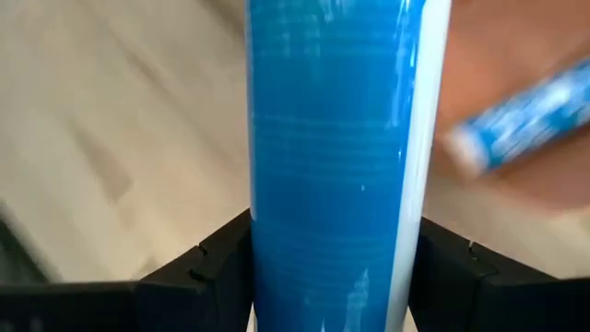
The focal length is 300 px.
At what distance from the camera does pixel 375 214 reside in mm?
66

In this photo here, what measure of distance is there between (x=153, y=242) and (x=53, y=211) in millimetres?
126

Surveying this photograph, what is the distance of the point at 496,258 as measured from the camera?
0.066 m

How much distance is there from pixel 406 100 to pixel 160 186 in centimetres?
31.0

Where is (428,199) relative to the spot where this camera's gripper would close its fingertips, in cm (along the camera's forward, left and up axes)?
(17.9, -11.5, -1.3)

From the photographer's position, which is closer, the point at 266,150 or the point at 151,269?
the point at 266,150

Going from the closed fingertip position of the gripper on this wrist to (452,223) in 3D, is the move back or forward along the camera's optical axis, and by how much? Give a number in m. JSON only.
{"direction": "forward", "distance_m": 0.173}

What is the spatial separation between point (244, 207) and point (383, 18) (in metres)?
0.269

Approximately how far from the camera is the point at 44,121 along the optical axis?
0.344 m

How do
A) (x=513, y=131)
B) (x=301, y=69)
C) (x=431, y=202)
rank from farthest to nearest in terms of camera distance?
(x=431, y=202) → (x=513, y=131) → (x=301, y=69)

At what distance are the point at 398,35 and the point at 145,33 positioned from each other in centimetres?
36.9

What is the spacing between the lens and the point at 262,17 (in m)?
0.064

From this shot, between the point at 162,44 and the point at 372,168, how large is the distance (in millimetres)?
351

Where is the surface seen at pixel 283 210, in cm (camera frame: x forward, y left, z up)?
(6.9, 0.3, -1.0)

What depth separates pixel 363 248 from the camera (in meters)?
0.068

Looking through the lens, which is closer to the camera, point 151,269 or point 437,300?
point 437,300

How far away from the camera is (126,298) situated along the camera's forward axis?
3.4cm

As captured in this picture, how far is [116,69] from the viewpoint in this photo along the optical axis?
1.120 ft

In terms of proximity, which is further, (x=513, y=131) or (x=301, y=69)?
(x=513, y=131)

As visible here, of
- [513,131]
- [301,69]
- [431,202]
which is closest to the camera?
[301,69]

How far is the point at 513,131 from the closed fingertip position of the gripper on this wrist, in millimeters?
199

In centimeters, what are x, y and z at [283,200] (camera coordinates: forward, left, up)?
(6.9, 0.3, -0.8)

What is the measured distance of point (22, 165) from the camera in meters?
0.341

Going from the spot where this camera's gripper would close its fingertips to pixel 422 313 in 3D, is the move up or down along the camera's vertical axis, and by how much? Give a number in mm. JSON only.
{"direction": "down", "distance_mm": 21}

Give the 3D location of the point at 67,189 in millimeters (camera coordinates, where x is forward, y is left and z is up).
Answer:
(331, 257, -25)

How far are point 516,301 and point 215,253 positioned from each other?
0.195ft

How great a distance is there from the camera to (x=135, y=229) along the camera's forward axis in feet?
1.044
